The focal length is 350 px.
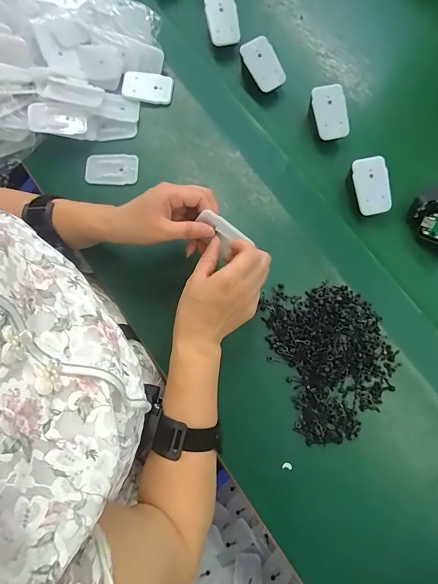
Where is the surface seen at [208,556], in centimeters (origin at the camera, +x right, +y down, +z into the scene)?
(-1.7, 44.7, 59.6)

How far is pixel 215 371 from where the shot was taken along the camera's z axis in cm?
35.8

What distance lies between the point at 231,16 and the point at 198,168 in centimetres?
22.0

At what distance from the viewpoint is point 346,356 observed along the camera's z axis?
1.361 feet

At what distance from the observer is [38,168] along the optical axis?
18.49 inches

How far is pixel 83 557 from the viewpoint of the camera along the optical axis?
19.1cm

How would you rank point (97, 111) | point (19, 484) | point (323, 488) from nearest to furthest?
point (19, 484)
point (323, 488)
point (97, 111)

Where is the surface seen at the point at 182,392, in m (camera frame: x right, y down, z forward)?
(-0.035, 0.098, 0.342)

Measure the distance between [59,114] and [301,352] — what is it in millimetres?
424

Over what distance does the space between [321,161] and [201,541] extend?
1.508 ft

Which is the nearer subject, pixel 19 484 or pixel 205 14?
pixel 19 484

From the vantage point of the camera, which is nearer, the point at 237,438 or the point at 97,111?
the point at 237,438

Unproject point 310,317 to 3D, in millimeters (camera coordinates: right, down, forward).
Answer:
(112, 31, 428)

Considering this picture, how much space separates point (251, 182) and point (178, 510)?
0.391 metres

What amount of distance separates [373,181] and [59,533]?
0.462m

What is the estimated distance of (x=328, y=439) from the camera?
400 millimetres

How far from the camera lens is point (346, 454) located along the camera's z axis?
398mm

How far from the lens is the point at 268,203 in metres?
0.477

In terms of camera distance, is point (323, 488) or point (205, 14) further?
point (205, 14)

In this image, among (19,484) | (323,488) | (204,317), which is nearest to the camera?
(19,484)

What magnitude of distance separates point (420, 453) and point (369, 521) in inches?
3.72

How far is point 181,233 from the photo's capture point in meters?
0.370

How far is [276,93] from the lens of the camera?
51.5 centimetres
